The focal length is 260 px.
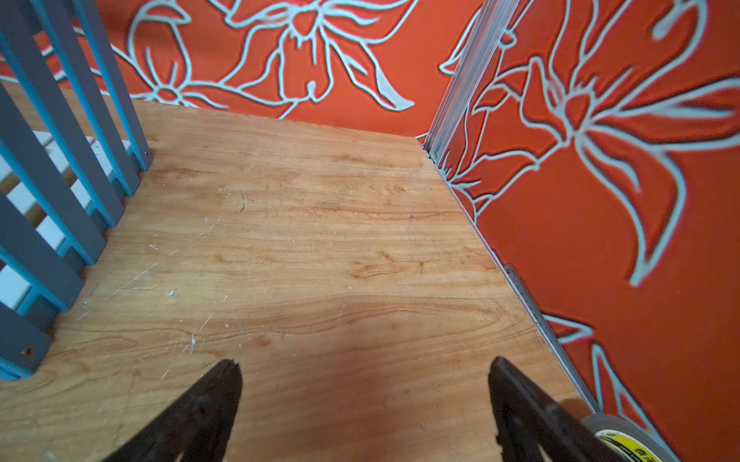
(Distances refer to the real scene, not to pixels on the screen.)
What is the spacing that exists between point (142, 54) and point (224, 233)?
0.301 m

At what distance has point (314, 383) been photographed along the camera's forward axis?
18.4 cm

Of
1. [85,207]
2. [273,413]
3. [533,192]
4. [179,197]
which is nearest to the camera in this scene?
[273,413]

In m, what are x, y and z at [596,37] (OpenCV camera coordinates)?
(0.252, -0.188, 0.276)

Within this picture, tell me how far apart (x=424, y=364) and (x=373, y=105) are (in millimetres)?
399

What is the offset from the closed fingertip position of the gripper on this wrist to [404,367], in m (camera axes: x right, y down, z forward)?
(0.033, 0.055, 0.111)

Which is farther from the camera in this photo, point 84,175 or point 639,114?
point 639,114

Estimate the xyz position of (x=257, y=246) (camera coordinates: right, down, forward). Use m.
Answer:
(-0.101, 0.019, 0.249)

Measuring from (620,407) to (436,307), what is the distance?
20.3 centimetres

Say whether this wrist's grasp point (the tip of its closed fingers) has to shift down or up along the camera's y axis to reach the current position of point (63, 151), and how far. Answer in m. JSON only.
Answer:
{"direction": "up", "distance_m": 0.098}

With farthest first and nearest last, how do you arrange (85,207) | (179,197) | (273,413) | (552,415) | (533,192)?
(533,192), (179,197), (85,207), (273,413), (552,415)

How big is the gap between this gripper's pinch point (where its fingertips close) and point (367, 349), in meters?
0.121

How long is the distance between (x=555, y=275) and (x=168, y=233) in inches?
16.64

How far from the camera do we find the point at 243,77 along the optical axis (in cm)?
39.6

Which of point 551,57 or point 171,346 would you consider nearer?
point 171,346

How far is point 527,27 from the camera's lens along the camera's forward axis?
35.3cm

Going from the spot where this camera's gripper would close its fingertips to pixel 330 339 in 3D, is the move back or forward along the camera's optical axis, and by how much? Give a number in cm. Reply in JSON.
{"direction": "forward", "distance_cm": 11.2}

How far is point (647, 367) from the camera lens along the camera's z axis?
235 mm

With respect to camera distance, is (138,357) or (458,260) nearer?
(138,357)

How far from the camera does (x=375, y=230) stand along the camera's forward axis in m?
0.305

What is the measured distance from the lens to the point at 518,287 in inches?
14.24

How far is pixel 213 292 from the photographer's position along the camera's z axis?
209 millimetres

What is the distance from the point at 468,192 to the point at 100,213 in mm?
479

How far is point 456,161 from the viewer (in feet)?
1.622

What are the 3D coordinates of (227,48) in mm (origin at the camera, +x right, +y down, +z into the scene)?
(-192, -235, 368)

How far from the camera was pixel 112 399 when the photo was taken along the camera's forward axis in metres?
0.152

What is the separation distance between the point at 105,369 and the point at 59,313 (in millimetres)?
54
